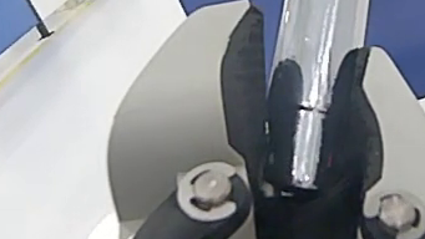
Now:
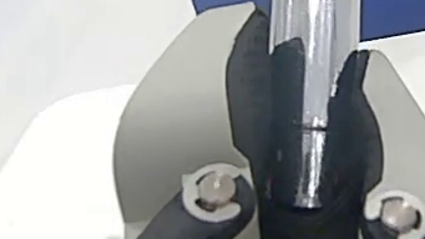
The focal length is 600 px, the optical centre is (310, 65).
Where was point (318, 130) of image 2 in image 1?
moved
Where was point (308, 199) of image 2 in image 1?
moved
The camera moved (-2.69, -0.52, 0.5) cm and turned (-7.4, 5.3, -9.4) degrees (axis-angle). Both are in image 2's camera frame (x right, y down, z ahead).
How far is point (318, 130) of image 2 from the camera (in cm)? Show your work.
Match in image 1: it moved, so can't triangulate
Estimated depth ≈ 10.8 cm
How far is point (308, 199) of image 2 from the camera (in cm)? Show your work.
Match in image 1: it moved, so can't triangulate
Estimated depth ≈ 10.7 cm
